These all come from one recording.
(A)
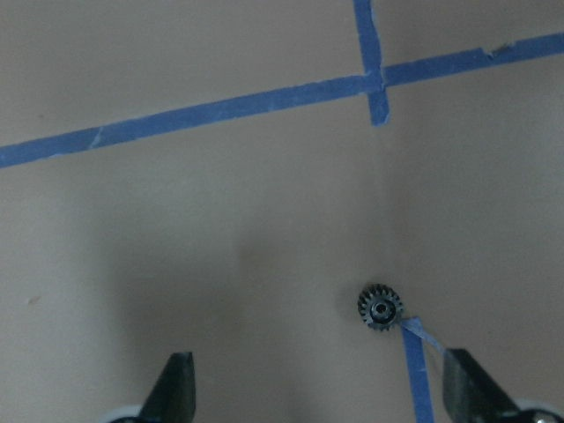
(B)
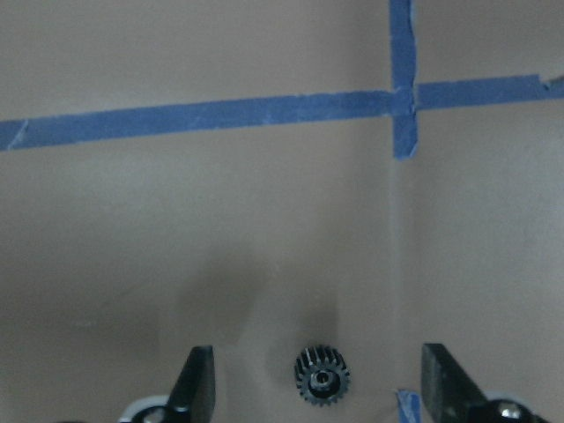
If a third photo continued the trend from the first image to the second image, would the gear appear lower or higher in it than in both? Lower
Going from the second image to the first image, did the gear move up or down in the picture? Up
